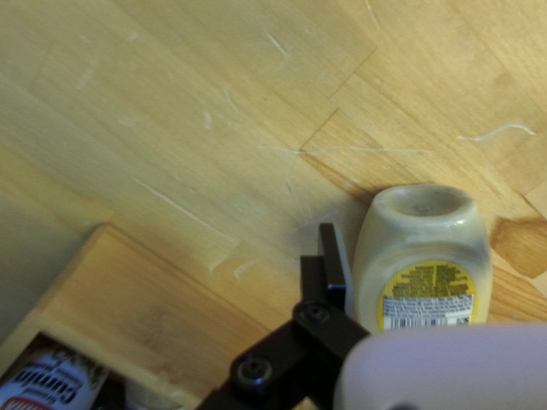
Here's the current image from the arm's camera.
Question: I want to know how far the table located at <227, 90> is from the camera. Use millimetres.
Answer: approx. 173 mm

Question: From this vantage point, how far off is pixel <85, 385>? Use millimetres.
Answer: approx. 192 mm

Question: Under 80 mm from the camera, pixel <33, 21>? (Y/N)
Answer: N

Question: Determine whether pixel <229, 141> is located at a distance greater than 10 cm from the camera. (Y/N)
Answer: Y

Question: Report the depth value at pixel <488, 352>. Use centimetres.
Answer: approx. 7.3 cm

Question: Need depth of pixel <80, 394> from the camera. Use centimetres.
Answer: approx. 18.9 cm

